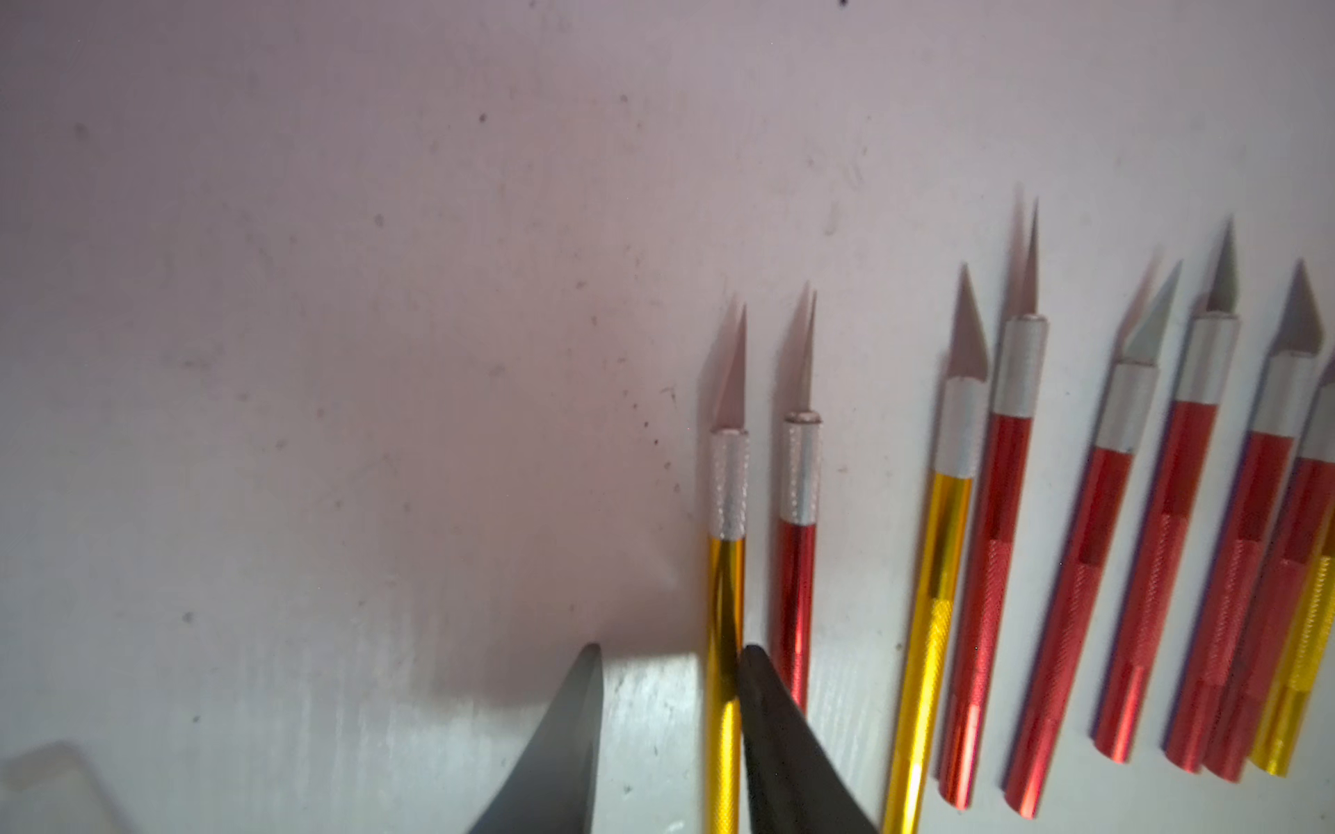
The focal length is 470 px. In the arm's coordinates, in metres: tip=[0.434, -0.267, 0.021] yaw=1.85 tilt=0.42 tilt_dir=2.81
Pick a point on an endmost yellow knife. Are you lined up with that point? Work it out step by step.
Endmost yellow knife: pixel (723, 614)
Going straight down, the gripper lands at: (664, 658)
Error right in the picture ~ 0.012 m
Error up in the picture ~ 0.009 m
Picture right, in the arm's axes = (cos(yaw), sin(yaw)) = (cos(1.85), sin(1.85)) = (-0.276, 0.961)
Picture up, in the arm's axes = (-sin(yaw), cos(yaw)) = (-0.961, -0.276)
Move = error right * picture right + error up * picture up = 0.012 * (-0.276, 0.961) + 0.009 * (-0.961, -0.276) = (-0.012, 0.009) m
Goal = tip + move = (0.434, -0.267) + (-0.012, 0.009) = (0.422, -0.258) m
Distance to move = sqrt((-0.012)**2 + 0.009**2) = 0.015 m
Lined up (within 0.02 m)? 0.015 < 0.02, so yes
